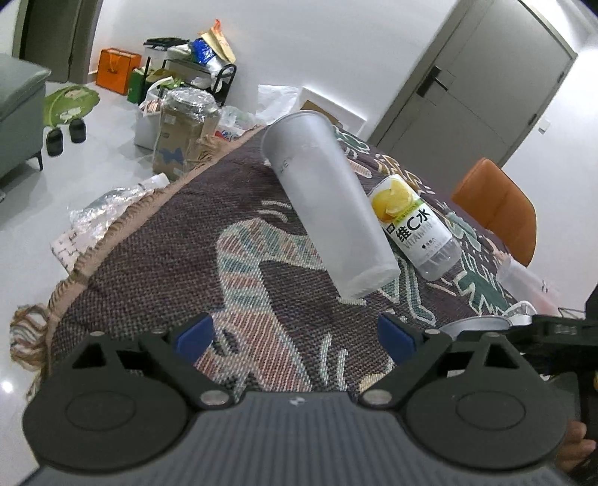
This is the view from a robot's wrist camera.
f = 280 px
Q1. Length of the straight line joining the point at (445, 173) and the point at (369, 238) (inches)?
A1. about 68.7 inches

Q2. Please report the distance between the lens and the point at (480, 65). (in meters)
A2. about 1.098 meters

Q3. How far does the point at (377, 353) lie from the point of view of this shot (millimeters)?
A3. about 208 millimeters

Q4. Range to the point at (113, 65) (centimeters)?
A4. about 143.0 centimeters

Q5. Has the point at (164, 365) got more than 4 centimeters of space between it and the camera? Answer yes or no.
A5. yes

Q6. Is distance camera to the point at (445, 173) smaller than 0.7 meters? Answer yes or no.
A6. no

